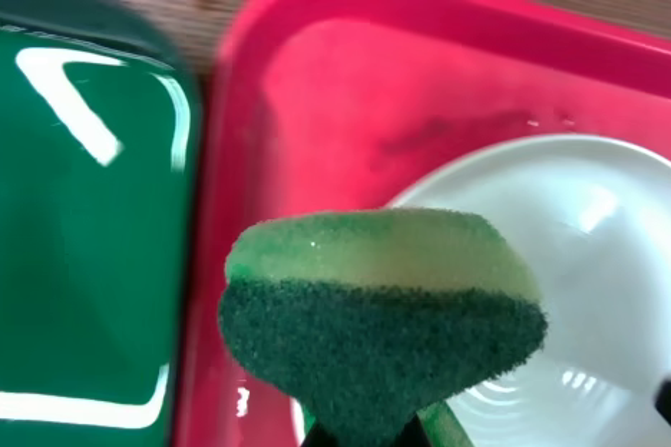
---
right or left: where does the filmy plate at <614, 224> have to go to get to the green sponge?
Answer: Left.
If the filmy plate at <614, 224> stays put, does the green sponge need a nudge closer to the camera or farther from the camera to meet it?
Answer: Farther.
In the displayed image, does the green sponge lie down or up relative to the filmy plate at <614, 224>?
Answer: Down.
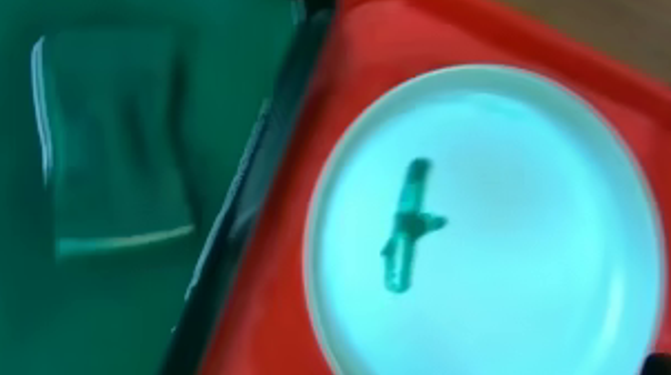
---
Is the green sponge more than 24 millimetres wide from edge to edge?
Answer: Yes.
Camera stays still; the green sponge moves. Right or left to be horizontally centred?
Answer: Right.
